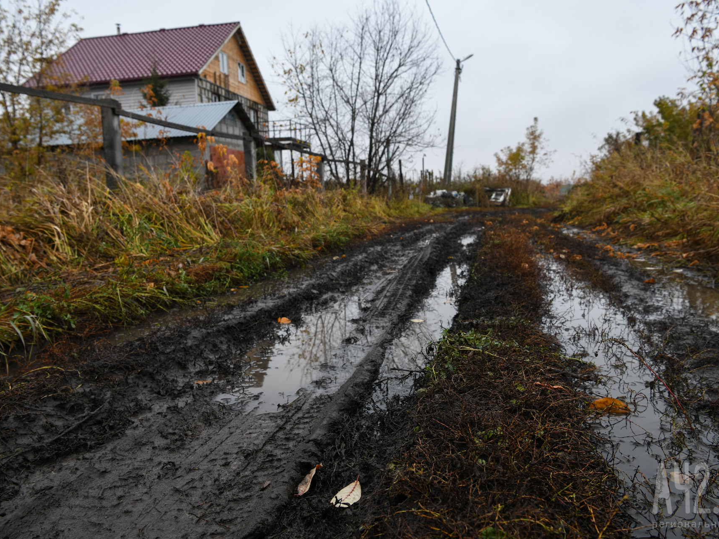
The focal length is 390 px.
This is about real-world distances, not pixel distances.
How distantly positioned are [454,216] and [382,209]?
119 inches

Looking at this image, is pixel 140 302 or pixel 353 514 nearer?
pixel 353 514

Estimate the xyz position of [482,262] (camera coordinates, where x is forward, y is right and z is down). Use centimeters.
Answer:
(427, 137, -7)

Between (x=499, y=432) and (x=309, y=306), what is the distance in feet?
7.04

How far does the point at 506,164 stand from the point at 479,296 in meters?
23.8

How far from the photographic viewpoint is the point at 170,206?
4.67m

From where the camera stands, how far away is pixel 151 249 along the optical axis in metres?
3.96

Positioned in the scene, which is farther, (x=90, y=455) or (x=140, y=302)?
(x=140, y=302)

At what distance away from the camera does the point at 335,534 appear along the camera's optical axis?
3.43 feet

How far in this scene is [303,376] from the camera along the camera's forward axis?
2.01 meters

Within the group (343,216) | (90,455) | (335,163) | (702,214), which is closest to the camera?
(90,455)

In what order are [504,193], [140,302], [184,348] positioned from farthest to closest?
1. [504,193]
2. [140,302]
3. [184,348]

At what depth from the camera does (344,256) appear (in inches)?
204

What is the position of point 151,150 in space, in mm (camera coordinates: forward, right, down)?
(11626, -6216, -3540)

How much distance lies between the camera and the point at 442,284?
3.78 meters

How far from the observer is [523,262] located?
3886 mm

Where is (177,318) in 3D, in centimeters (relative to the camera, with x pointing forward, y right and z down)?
(283, -132, 36)

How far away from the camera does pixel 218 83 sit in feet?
71.2

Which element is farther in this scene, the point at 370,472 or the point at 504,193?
the point at 504,193

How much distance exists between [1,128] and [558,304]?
34.7 ft

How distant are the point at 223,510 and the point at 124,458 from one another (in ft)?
1.66

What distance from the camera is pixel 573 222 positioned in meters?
9.70

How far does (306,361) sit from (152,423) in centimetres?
82
